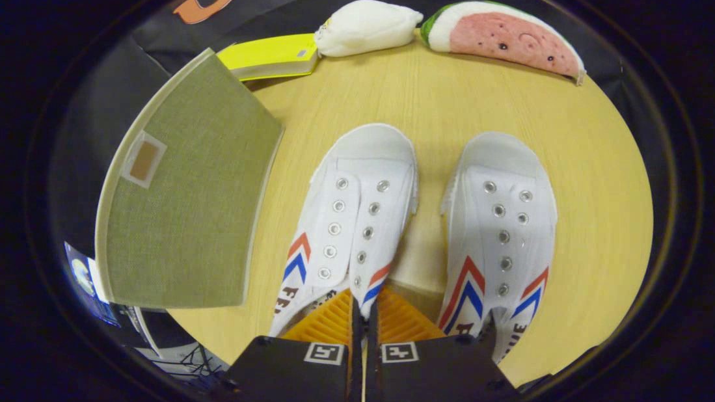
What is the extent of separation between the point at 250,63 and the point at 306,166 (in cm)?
28.1

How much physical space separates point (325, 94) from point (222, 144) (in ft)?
0.563

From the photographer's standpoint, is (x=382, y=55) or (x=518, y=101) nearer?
(x=518, y=101)

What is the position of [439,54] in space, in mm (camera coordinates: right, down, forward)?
(135, -285, 245)

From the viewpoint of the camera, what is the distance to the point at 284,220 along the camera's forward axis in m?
0.204

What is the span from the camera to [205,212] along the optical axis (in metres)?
0.154

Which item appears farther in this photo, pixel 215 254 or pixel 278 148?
pixel 278 148

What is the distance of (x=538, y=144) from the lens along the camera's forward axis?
15.5 cm

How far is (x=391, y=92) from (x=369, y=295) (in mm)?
260

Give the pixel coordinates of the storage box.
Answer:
(183, 209)

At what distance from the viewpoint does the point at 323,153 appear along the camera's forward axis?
0.222m

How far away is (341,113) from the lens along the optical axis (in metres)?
0.240

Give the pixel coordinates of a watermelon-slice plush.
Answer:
(505,35)

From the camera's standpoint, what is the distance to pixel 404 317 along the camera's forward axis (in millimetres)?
94

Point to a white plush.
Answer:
(365, 26)

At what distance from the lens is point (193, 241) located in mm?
140

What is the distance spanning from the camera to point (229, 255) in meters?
0.180

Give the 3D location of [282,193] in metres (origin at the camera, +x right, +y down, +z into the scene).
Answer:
(-0.082, -0.009, 0.216)

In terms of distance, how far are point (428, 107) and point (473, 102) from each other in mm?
61

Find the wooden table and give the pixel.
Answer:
(593, 177)

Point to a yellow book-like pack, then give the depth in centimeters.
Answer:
[271, 56], 26.7 centimeters
